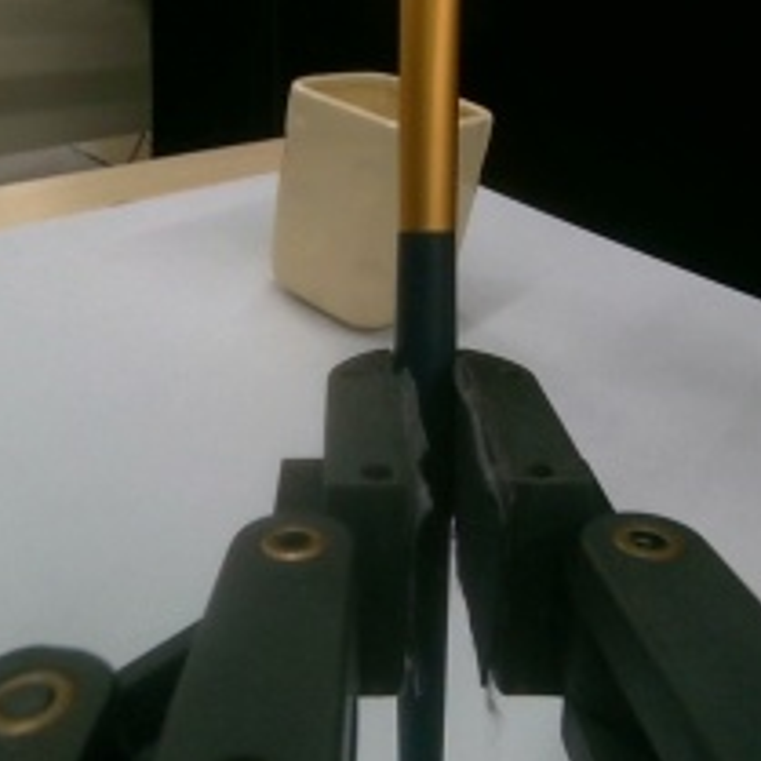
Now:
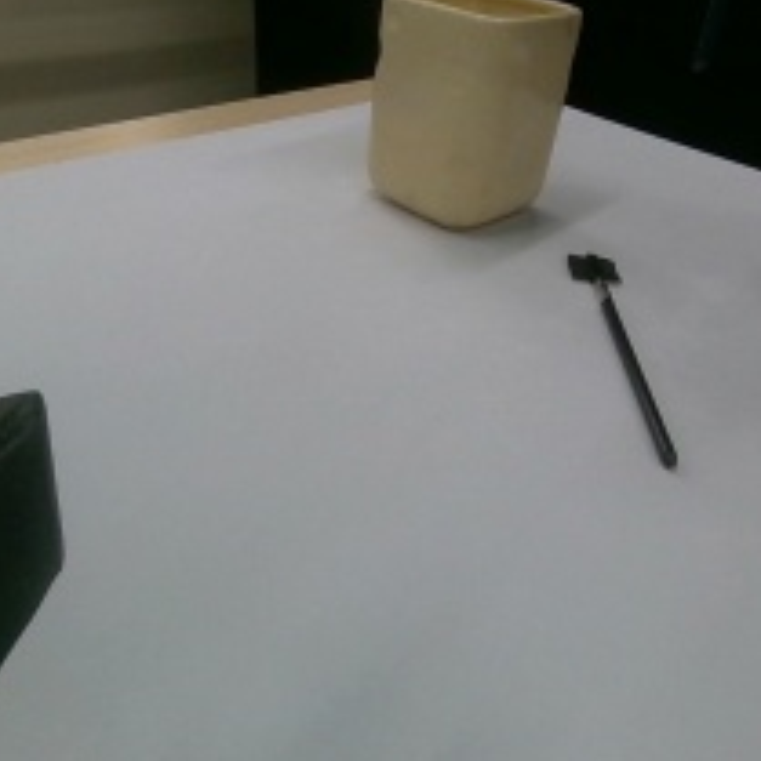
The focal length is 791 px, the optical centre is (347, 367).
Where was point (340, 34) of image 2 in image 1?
[240, 87]
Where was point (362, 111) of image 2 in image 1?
[265, 187]
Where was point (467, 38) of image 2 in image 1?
[379, 144]
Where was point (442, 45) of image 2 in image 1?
[352, 148]
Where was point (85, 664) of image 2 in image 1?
out of view
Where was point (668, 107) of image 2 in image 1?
[561, 173]
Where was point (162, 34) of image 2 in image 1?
[51, 62]
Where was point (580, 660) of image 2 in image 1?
out of view
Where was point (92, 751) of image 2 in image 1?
out of view
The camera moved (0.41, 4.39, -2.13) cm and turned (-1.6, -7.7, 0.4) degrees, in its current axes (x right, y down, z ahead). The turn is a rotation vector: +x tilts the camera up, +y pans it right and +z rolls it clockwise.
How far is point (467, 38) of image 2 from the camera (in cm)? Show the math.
Same point in image 1: (379, 144)
Lens distortion: small
Corrected for the turn = (379, 144) rotated by (1.6, 7.7, -0.4) degrees = (486, 116)
Parallax in y = 116 - 38 = 78 px
Pixels from centre = 116 - 367 = -251 px
Depth = (focal length * move down - pixels from centre * move ahead) / parallax = (791 * 4.39 - (-251) * (-2.13)) / 78 = (3472.49 - 534.63) / 78 = 2937.86 / 78 = 37.7 cm
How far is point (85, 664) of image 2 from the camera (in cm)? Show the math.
Same point in image 1: out of view, so can't triangulate
Depth by eye ≈ 19.6 cm
